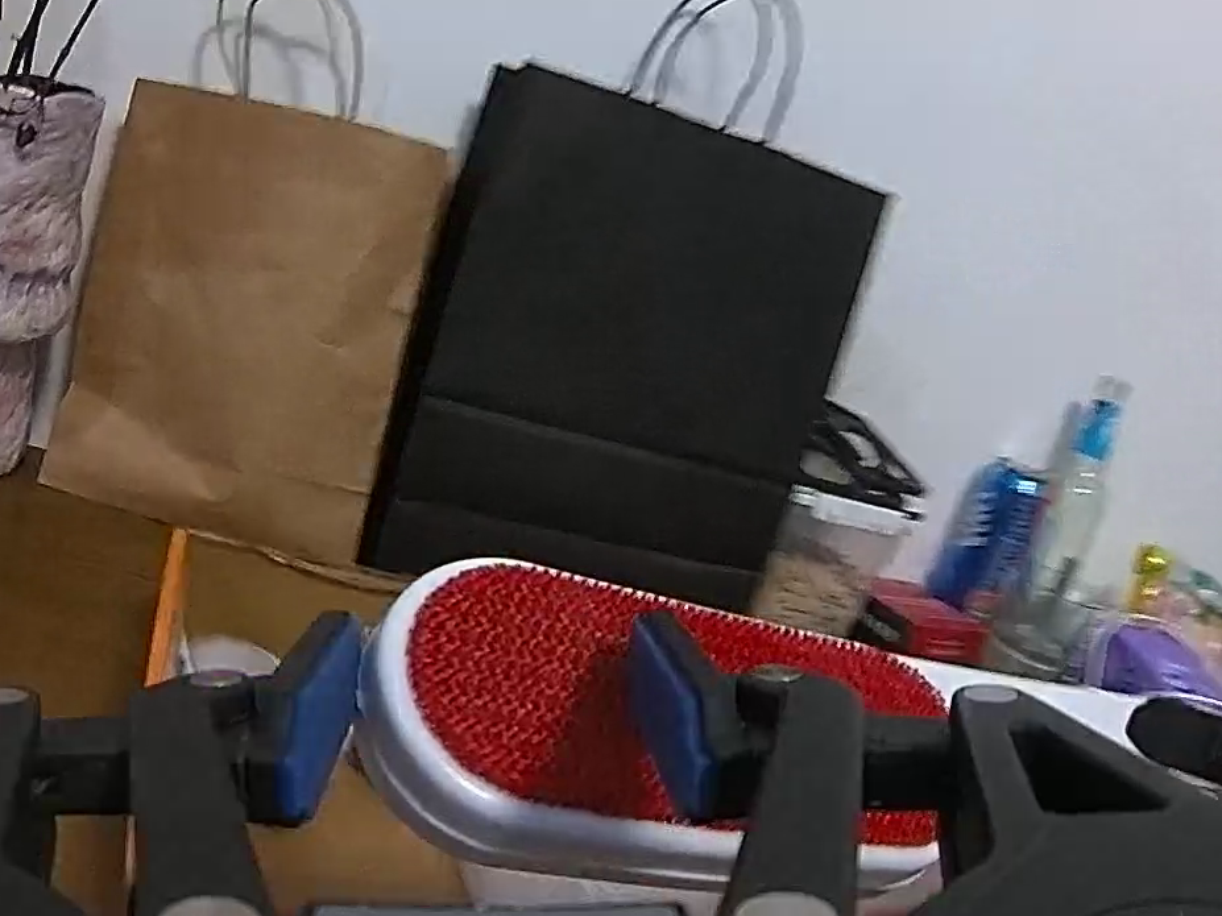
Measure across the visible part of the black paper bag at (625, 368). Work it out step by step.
Physical span ≈ 26.4 cm
Edges: (415, 305), (816, 425)
Apparent span = √((816 − 415)² + (425 − 305)²) = 419 px
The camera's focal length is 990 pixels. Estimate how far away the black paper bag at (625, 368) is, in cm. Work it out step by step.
Depth = focal length × physical span ÷ apparent span = 990 × 26.4 ÷ 419 = 62.4 cm
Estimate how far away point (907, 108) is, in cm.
67.9
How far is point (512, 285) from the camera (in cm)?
55.9
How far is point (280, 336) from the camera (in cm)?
57.7
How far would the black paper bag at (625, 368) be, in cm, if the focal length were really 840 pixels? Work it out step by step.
Depth = focal length × physical span ÷ apparent span = 840 × 26.4 ÷ 419 = 52.9 cm
